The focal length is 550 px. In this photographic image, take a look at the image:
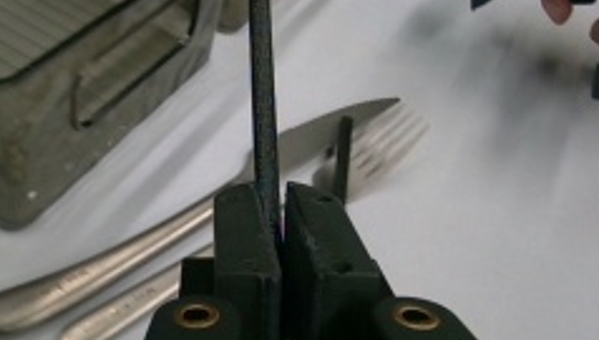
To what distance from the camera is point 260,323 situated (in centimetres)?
7.6

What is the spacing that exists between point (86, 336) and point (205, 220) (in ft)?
0.23

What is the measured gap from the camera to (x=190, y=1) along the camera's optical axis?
0.803 ft

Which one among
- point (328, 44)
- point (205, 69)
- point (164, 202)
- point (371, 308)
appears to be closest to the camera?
point (371, 308)

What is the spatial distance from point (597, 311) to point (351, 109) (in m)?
0.15

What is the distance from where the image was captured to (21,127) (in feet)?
0.54

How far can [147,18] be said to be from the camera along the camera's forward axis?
0.20m

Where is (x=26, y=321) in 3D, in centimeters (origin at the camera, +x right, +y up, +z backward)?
(-9.4, -5.2, -17.6)

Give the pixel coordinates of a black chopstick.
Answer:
[263,81]

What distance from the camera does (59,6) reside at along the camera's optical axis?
0.951 ft

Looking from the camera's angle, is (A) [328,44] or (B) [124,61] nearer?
(B) [124,61]

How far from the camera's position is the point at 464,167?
0.31m

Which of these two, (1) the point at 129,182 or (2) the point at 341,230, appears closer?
(2) the point at 341,230

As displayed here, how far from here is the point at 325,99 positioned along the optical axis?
30.9 cm

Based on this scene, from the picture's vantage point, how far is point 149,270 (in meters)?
0.21

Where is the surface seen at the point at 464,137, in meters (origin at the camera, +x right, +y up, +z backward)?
(0.091, 0.018, -0.323)

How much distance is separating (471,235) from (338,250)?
209mm

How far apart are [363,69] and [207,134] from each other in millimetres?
117
